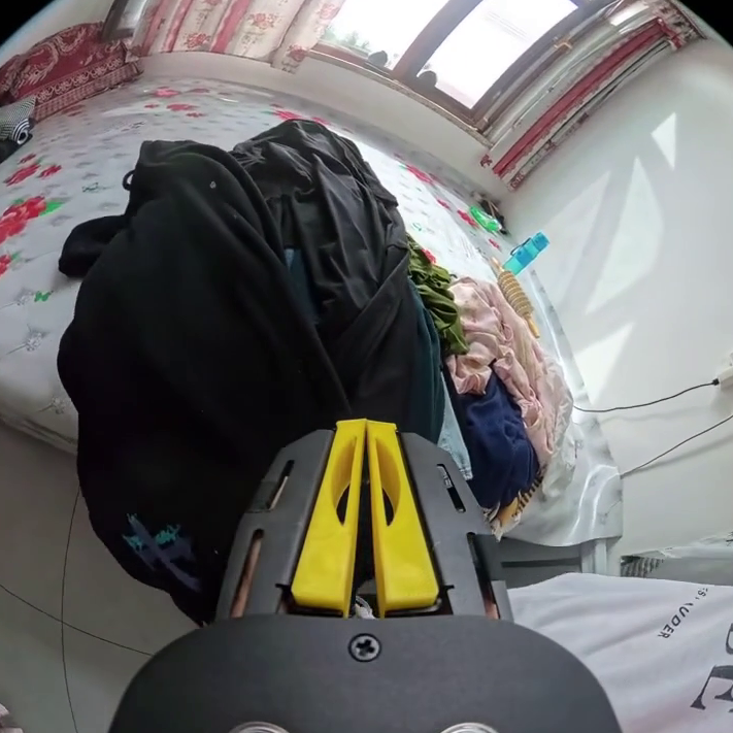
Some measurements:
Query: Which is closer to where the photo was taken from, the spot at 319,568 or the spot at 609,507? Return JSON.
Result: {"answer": "spot at 319,568"}
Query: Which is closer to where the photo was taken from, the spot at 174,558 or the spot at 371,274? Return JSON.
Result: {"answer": "spot at 174,558"}
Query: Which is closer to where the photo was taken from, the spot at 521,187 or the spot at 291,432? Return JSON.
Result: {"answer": "spot at 291,432"}
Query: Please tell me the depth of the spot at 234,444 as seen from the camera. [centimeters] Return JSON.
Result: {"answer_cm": 19.0}
